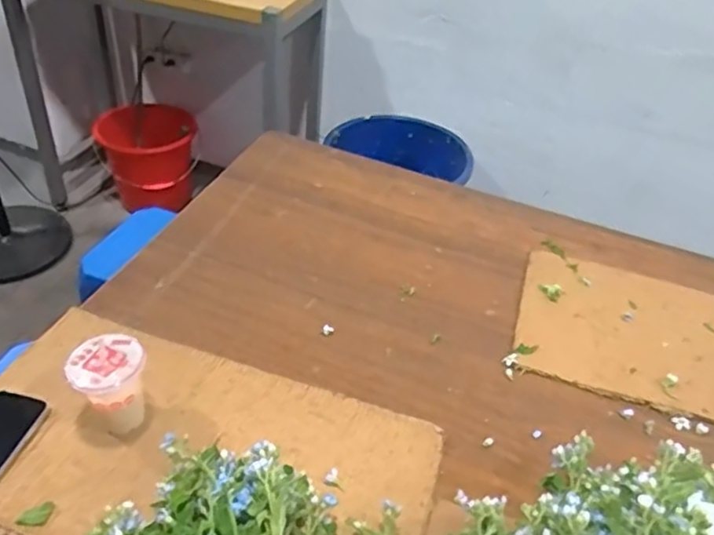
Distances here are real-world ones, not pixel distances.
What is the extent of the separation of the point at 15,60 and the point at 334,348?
1828 mm

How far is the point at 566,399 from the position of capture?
895 mm

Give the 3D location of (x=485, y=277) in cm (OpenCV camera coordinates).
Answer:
(22.3, 1.7, 108.4)

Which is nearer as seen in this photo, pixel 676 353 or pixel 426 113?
pixel 676 353

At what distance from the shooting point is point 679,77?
1790 millimetres

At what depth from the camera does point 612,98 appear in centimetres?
190.0

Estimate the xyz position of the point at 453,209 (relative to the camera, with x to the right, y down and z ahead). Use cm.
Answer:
(19.1, -11.6, 123.2)

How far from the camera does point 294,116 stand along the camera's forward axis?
2142 millimetres

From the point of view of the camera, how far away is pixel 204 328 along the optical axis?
96.2 centimetres

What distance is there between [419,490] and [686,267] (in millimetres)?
721

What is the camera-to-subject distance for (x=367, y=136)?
207.0cm

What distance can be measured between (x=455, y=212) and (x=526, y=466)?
55.5 cm

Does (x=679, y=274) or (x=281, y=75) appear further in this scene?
(x=281, y=75)

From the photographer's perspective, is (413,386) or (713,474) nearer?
(713,474)

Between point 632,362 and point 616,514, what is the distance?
1.334ft

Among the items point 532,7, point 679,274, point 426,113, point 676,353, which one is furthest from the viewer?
point 426,113

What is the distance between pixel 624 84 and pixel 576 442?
147.3 centimetres

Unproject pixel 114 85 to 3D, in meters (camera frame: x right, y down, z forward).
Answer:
(-0.951, -0.715, 2.449)

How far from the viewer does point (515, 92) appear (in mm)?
2023

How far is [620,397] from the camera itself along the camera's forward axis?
90.5 cm

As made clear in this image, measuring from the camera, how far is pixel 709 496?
27.05 inches

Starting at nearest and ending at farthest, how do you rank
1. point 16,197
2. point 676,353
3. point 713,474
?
1. point 713,474
2. point 676,353
3. point 16,197

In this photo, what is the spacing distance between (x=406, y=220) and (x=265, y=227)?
26.8cm
